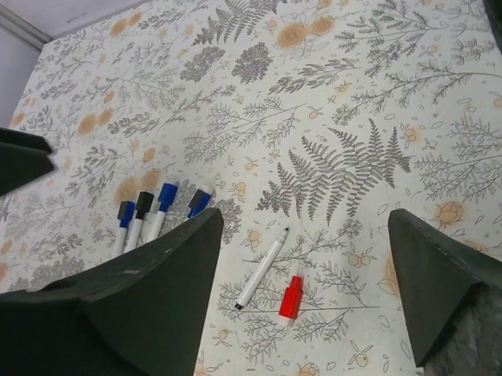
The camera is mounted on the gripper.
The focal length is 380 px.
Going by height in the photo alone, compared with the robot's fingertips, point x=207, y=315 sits lower.
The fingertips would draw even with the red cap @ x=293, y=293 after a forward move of 43 mm.
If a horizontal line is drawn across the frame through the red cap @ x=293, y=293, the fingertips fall above it.
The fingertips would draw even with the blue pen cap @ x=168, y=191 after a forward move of 178 mm.
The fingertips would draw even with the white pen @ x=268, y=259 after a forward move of 79 mm.
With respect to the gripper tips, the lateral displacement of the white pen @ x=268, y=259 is 34 mm to the left.
